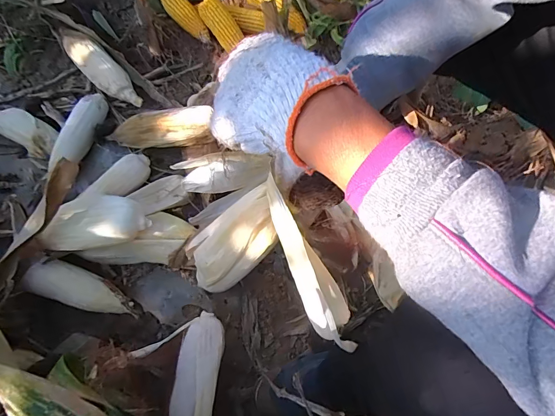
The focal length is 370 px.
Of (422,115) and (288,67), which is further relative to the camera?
(422,115)

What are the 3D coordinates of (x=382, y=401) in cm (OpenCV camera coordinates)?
(14.8, 27.4, 52.7)

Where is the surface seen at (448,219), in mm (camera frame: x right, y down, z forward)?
(80, 6, 172)

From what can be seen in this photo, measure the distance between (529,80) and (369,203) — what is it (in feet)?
1.175

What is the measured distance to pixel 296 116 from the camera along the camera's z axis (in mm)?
215

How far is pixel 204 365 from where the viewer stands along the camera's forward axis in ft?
1.787

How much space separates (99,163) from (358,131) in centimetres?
68.6

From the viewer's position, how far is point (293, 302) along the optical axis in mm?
659

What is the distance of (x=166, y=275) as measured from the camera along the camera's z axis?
0.665 m

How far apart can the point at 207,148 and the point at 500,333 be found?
24.83 inches

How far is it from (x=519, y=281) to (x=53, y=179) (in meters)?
0.632

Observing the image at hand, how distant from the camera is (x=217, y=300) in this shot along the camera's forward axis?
2.093ft

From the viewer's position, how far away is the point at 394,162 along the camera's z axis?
0.190m

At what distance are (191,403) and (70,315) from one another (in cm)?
26.3

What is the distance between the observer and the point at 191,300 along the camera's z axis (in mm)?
630

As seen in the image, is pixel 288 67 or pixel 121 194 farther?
pixel 121 194

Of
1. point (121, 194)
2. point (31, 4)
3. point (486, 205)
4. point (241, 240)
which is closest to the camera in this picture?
point (486, 205)

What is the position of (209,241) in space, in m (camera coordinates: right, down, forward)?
(-0.095, 0.048, 0.528)

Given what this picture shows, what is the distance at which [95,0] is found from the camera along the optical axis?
923 mm

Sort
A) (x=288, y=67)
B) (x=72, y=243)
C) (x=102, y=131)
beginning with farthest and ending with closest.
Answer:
(x=102, y=131)
(x=72, y=243)
(x=288, y=67)

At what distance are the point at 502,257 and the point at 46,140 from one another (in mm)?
836

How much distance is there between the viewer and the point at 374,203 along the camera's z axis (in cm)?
19.5

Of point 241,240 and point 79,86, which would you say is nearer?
point 241,240
